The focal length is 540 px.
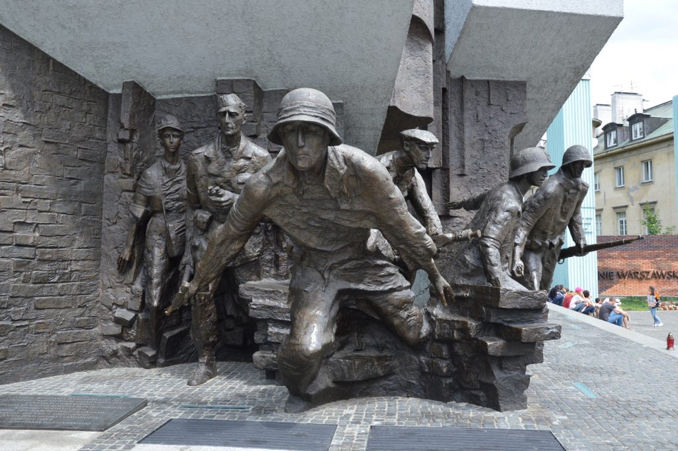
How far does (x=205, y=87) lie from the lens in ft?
21.3

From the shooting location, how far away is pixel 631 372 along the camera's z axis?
586 centimetres

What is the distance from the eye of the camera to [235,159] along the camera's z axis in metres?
5.78

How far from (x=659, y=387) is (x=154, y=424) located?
4.61 metres

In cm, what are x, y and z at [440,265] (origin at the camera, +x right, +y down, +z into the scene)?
(138, 54, 736)

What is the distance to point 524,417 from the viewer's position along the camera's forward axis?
13.7 ft

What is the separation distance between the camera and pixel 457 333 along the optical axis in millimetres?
4578

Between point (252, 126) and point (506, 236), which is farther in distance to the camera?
point (252, 126)

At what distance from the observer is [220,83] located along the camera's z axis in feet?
20.9

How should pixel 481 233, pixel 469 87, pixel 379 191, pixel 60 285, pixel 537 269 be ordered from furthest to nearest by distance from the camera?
1. pixel 469 87
2. pixel 537 269
3. pixel 60 285
4. pixel 481 233
5. pixel 379 191

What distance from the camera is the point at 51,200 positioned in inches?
232

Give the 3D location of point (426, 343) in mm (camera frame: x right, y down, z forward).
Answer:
(779, 1047, 4805)

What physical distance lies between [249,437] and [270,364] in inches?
58.8

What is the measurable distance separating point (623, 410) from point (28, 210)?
5950 mm

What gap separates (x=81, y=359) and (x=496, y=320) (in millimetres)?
4550

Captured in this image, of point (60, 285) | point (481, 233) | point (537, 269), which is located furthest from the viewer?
point (537, 269)

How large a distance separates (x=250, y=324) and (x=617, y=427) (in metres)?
3.88

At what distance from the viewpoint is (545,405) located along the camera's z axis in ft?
14.8

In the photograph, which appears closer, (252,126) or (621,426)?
(621,426)

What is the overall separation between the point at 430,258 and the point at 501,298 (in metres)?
0.67

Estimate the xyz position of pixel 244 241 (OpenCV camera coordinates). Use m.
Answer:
(-0.76, 0.13, 4.35)

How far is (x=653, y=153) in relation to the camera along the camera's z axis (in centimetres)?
2972

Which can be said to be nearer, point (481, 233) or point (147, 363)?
point (481, 233)
